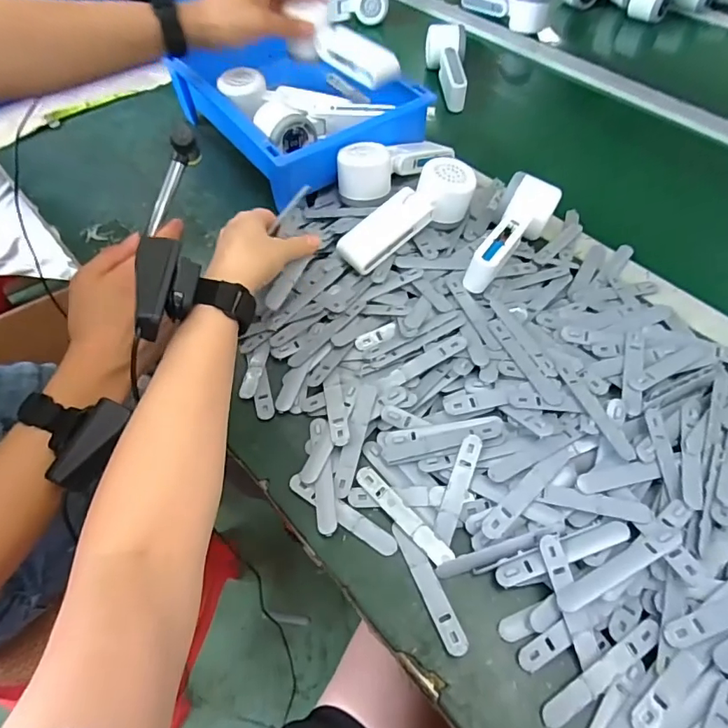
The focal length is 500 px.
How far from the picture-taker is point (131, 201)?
610 millimetres

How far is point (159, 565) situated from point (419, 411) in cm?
22.6

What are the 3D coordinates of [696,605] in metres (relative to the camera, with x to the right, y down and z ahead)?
(0.223, 0.161, 0.333)

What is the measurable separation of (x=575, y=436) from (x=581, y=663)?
15.4 centimetres

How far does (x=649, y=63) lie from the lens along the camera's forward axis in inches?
39.81

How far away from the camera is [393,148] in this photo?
0.594 meters

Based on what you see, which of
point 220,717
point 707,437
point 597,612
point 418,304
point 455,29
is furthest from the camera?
point 220,717

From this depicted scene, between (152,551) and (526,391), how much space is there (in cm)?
29.5

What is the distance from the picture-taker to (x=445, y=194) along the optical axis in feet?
1.672

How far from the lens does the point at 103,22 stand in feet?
1.938

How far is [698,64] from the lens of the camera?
100.1 cm

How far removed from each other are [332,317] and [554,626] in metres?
0.304

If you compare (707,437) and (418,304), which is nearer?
(707,437)

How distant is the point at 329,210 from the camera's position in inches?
22.54

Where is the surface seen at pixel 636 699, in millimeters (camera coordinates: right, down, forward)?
(168, 207, 306)

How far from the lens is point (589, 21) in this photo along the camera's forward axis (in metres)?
0.983

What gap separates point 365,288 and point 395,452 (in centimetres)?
17.5

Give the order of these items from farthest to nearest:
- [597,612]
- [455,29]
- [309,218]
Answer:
[455,29], [309,218], [597,612]

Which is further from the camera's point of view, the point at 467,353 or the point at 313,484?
the point at 467,353

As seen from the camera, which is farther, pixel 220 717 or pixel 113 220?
pixel 220 717

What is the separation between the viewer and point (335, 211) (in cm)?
57.1

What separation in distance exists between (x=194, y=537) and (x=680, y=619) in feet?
1.049

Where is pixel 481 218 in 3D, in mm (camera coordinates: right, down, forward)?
(132, -163, 557)
